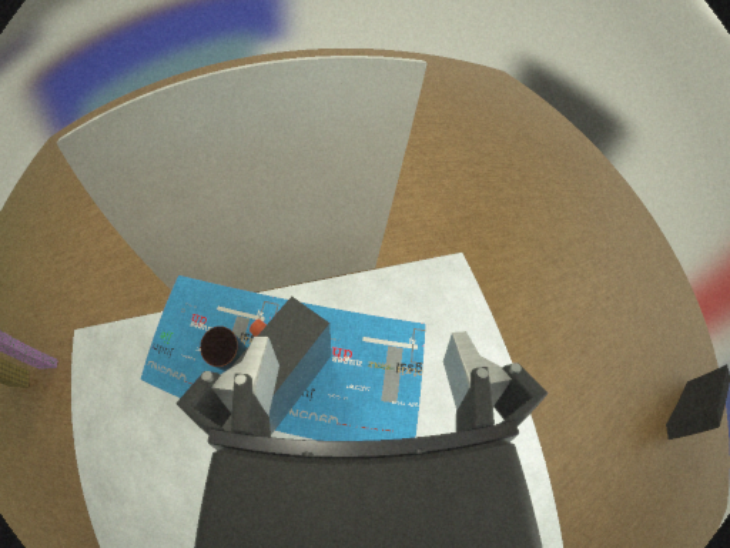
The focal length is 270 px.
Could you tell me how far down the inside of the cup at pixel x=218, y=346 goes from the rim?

About 7.4 cm

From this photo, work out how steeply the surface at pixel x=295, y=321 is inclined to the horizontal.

About 0 deg

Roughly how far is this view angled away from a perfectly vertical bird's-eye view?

About 30 deg

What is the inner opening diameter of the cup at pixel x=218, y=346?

About 5.5 cm

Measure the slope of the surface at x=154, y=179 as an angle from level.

About 90 deg

